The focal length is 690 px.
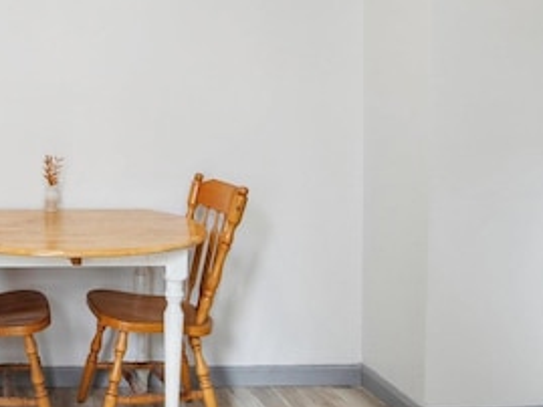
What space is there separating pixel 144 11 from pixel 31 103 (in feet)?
1.96

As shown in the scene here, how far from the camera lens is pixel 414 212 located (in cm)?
267

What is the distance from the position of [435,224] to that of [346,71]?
0.76 meters

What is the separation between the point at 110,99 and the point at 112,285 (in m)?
0.76

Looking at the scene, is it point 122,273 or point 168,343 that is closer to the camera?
point 168,343

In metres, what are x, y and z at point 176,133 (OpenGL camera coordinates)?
(-0.39, 0.29, -2.81)

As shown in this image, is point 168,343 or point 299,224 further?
point 299,224

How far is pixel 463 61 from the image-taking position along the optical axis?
101 inches

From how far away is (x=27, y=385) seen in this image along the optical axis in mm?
2710

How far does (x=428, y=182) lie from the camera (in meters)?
2.58

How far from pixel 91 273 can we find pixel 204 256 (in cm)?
57

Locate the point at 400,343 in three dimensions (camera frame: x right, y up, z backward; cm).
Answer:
(45, -51, -278)

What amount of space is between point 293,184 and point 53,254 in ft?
4.13

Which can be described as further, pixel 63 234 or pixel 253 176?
pixel 253 176

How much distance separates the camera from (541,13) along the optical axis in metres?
2.62

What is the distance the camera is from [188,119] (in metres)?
2.82

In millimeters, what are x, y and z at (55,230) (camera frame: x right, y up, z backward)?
(-715, -94, -2220)

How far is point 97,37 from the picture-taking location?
2.70 metres

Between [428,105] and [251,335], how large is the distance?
1.16 metres

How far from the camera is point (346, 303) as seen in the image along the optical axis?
305 cm

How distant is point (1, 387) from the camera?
2.66 meters
